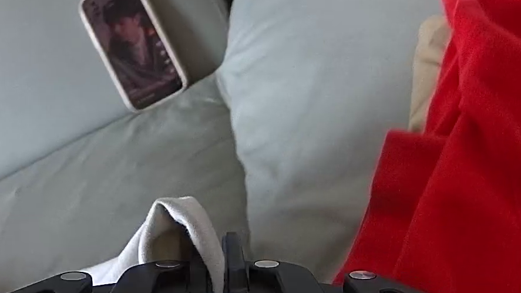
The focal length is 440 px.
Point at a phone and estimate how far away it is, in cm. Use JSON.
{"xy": [123, 25], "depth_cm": 47.6}
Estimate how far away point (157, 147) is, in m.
0.450
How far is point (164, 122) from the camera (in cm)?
47.5
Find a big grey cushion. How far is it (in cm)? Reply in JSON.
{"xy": [315, 73], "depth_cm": 34.7}
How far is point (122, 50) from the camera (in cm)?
48.5
